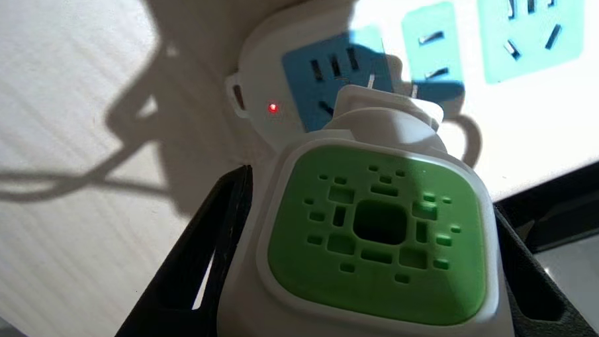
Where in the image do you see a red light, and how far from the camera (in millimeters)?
(273,107), 174 millimeters

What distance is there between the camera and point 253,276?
73 mm

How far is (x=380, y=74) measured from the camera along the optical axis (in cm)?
16.6

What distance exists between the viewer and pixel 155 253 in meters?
0.245

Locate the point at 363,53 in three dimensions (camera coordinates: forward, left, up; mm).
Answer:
(163, -24, 42)

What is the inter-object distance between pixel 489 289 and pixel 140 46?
6.71 inches

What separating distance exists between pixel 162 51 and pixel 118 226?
0.101 m

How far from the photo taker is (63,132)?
20.6cm

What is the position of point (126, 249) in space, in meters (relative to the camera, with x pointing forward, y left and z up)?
(0.243, 0.098, -0.046)

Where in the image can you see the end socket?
(333, 79)

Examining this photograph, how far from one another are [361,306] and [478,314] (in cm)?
1.9

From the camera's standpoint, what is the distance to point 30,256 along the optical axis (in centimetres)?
24.2

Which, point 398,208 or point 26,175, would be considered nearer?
point 398,208

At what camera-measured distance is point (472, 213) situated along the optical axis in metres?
0.083

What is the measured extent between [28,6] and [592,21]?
0.218 meters

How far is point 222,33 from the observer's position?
0.188 meters

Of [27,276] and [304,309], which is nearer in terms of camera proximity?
[304,309]

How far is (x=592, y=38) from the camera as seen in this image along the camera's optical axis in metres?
0.162

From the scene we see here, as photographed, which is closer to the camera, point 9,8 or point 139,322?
point 139,322
